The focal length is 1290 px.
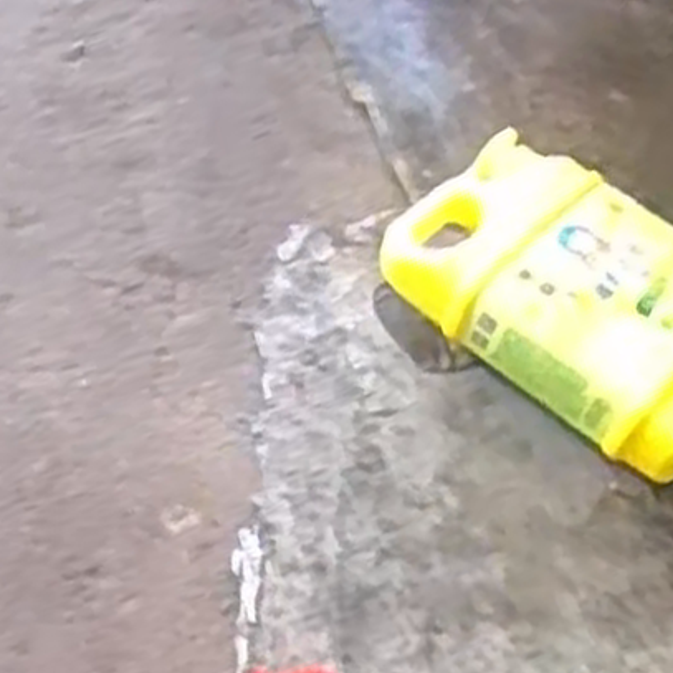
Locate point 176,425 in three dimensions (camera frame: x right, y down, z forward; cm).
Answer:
(-9.7, 5.4, 78.1)

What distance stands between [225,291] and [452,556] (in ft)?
0.75

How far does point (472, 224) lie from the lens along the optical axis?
2.733 ft

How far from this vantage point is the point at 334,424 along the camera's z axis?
790mm

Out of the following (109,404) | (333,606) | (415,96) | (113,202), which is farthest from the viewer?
(415,96)

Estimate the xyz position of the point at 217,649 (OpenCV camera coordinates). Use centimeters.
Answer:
(-6.5, 17.1, 69.5)

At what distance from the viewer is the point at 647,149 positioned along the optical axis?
0.97m

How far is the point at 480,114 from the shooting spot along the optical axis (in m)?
0.95

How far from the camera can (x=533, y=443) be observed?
2.616 feet

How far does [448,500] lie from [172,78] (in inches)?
15.54

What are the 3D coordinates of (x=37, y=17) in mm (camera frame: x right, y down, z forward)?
(-228, -242, 986)

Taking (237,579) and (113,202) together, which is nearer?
(237,579)

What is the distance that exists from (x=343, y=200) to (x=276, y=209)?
0.149ft

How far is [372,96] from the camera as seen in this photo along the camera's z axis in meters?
0.96

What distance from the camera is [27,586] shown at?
0.70 meters

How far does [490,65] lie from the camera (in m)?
0.98

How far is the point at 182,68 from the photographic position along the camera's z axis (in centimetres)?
97.3

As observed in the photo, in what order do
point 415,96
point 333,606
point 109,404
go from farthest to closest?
point 415,96 > point 109,404 > point 333,606

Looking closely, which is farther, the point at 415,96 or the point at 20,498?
the point at 415,96

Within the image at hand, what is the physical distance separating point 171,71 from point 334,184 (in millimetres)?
164

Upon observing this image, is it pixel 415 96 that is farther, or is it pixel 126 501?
pixel 415 96

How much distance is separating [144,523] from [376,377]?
0.573 ft

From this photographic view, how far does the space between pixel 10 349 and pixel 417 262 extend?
0.26 meters
